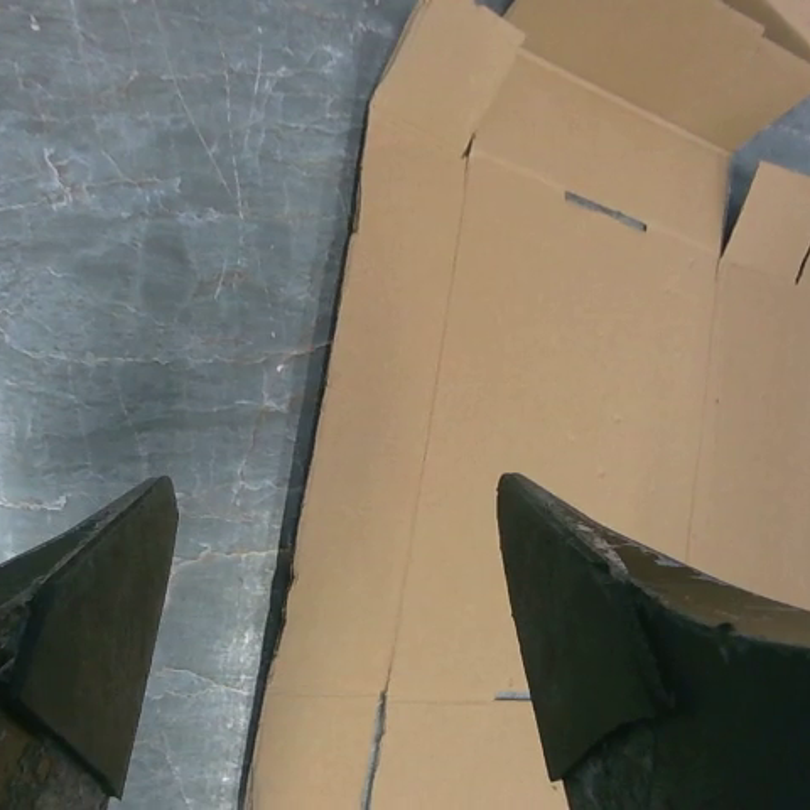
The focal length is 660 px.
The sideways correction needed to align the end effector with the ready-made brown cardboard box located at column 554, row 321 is 11.5cm right.
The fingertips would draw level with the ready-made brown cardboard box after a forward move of 16.7cm.
